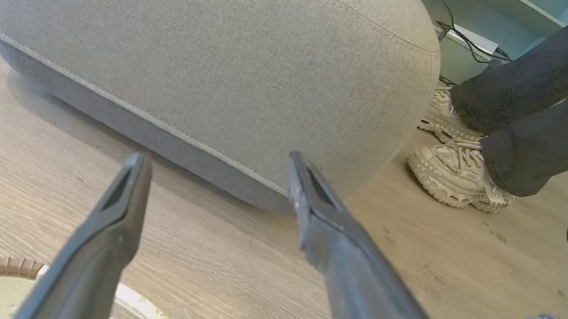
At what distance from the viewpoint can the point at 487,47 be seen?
1.547 m

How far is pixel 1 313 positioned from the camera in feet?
0.743

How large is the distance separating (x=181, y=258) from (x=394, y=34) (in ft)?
1.176

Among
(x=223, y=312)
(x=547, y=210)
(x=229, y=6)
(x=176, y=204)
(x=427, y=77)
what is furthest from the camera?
(x=547, y=210)

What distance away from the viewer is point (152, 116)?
0.405 meters

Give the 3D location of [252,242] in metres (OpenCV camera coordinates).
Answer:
(-0.049, 0.120, 0.517)

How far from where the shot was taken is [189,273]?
0.436m

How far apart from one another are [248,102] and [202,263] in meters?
0.225

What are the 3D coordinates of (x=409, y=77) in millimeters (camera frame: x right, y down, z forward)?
(123, -83, 360)

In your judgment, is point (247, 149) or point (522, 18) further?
point (522, 18)

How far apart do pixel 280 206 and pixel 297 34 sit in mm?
237

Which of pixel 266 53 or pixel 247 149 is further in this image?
pixel 247 149

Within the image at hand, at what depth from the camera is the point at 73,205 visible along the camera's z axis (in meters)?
0.409

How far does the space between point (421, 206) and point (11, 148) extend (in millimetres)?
778

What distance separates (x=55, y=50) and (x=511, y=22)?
1721mm

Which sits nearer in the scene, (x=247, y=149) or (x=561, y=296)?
(x=247, y=149)

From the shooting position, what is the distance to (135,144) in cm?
52.0

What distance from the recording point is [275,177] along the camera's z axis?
16.99 inches

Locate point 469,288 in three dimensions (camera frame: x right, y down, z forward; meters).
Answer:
(0.331, 0.232, 0.708)

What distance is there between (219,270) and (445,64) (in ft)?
4.768

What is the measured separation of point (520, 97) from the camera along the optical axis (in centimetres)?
90.7

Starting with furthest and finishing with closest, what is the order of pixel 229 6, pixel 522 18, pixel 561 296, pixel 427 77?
1. pixel 522 18
2. pixel 561 296
3. pixel 427 77
4. pixel 229 6

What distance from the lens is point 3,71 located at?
18.63 inches
